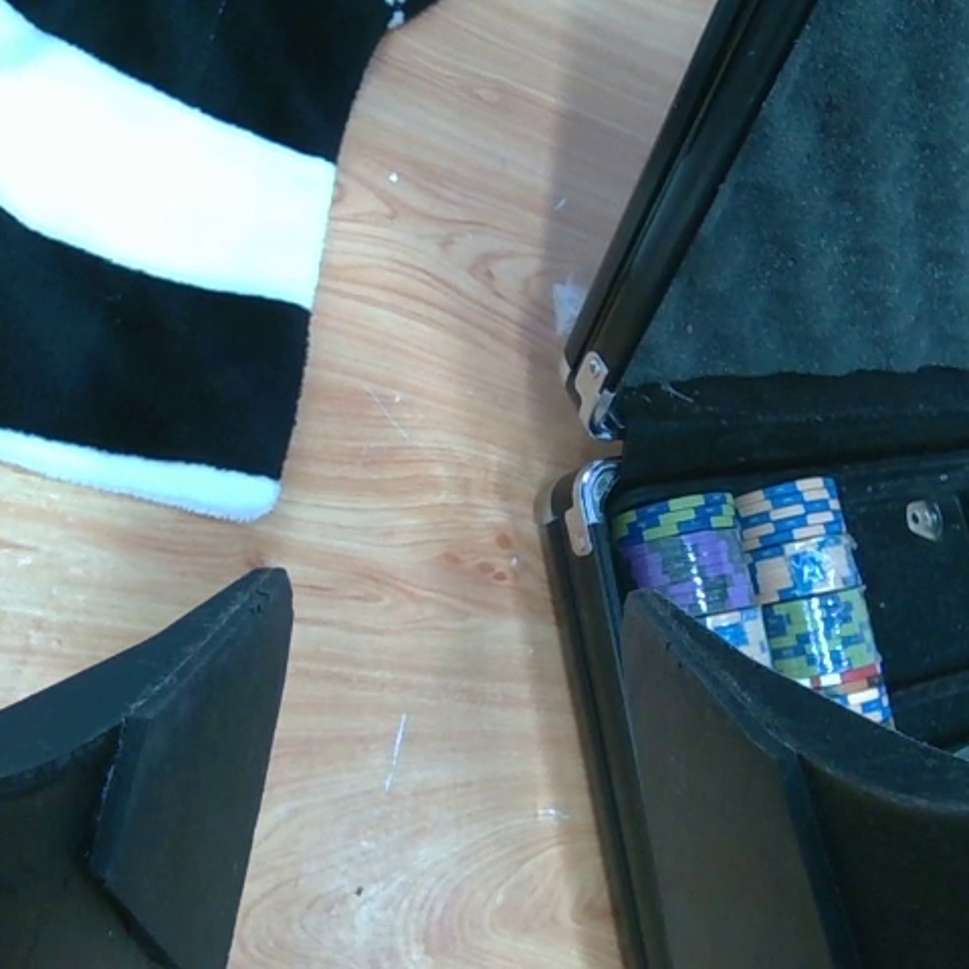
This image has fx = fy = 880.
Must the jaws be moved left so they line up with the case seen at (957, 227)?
No.
